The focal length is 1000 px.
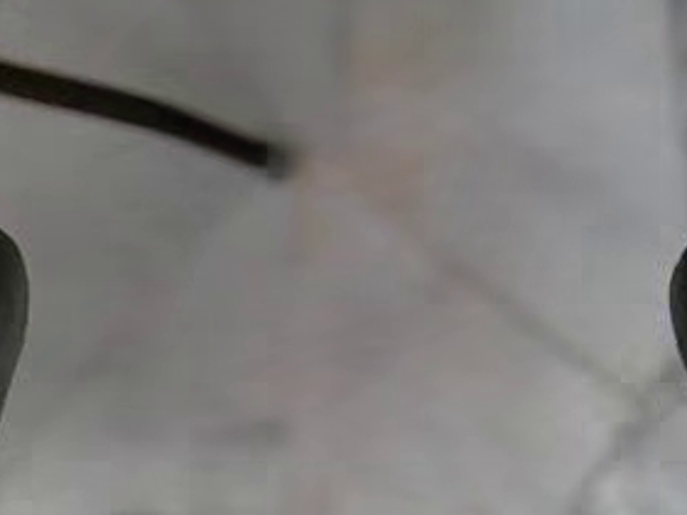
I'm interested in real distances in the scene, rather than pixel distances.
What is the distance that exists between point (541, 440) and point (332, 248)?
0.646ft

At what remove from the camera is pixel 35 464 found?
651mm

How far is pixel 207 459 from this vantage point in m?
0.666

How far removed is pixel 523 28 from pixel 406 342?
285 mm

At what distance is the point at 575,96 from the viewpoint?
795 millimetres

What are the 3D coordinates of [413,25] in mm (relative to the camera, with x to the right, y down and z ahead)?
(55, -184, 796)

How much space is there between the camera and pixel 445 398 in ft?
2.282

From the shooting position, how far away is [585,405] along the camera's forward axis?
0.709 metres

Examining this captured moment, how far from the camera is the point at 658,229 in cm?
77.1

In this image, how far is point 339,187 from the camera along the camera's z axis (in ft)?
2.393

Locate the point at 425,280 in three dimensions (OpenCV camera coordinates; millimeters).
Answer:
(58, 17, 715)

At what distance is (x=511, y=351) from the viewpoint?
2.330 ft

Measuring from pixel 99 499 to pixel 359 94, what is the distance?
1.167 feet

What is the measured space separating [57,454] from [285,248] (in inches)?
8.34

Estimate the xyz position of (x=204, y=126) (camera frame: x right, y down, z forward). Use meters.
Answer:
(-0.093, -0.086, 0.652)

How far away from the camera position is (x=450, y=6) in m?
0.805

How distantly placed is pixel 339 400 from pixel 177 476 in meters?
0.122

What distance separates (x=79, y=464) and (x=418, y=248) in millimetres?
282
